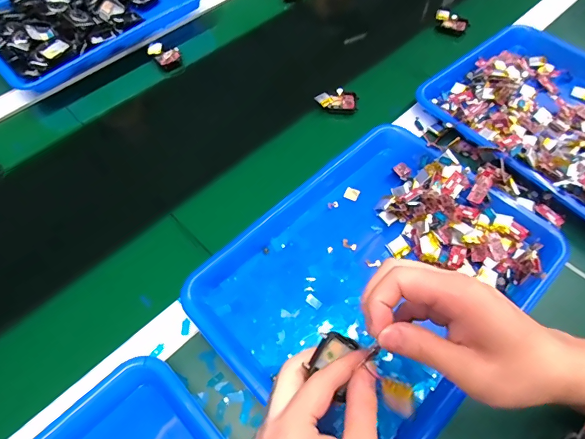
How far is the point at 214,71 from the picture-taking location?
1.201 m

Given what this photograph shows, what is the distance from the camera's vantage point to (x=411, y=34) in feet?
4.972

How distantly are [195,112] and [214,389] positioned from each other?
0.994 meters

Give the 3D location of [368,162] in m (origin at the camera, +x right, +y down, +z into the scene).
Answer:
(0.092, -0.069, 0.477)

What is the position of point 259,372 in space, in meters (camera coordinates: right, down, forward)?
(-0.030, 0.137, 0.351)

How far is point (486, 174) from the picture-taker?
1.401 feet

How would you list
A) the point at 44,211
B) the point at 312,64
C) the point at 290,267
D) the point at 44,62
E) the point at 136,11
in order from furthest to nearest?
the point at 312,64 > the point at 44,211 > the point at 136,11 > the point at 44,62 > the point at 290,267

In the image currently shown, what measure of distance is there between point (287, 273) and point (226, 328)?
0.083 meters

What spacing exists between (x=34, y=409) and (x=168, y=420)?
649 millimetres

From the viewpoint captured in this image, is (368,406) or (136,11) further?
(136,11)

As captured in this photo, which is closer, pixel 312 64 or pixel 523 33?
pixel 523 33

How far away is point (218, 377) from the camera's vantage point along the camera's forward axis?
0.367 meters

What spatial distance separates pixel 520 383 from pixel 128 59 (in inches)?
25.04

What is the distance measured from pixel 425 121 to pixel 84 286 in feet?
2.885

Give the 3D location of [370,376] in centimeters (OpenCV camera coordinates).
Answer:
(5.0, 10.0, 25.1)

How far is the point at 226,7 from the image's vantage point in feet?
2.303

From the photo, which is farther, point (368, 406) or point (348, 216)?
point (348, 216)

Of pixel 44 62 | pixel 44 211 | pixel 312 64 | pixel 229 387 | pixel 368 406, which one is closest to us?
pixel 368 406

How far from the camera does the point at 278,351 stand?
0.370 metres

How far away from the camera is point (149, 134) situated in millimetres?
1102

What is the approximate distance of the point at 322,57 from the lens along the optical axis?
4.518ft

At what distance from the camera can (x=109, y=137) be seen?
3.362 feet

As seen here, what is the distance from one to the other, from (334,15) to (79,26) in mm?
899
